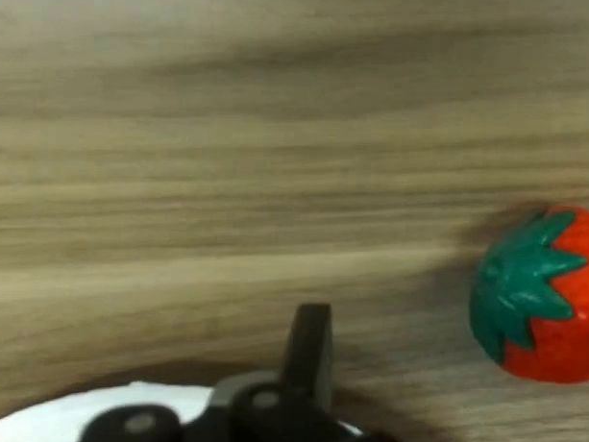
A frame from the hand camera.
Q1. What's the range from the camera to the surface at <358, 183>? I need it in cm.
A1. approx. 19.2 cm

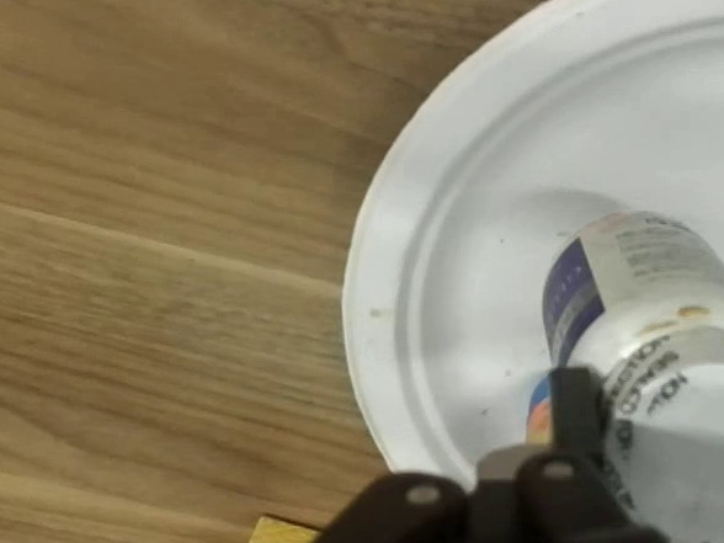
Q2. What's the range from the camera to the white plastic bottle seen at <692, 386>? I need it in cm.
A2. approx. 14.0 cm

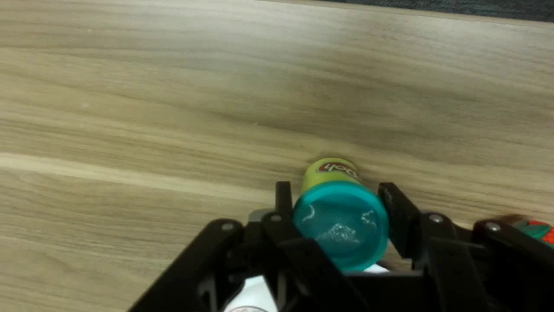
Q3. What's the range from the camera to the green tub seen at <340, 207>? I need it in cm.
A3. approx. 15.3 cm

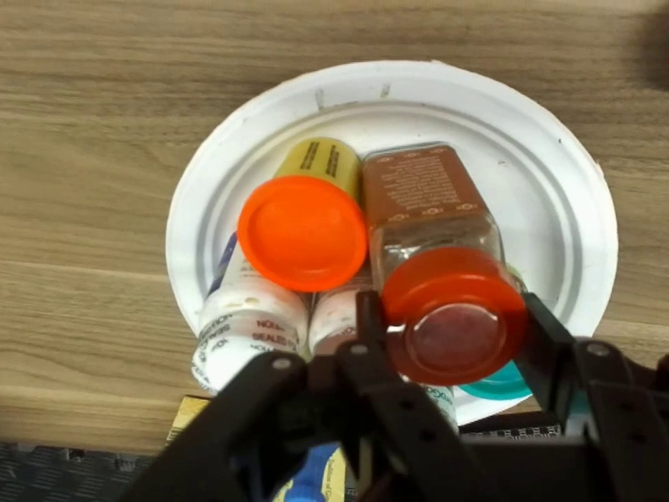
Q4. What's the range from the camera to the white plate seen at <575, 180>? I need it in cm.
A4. approx. 21.4 cm

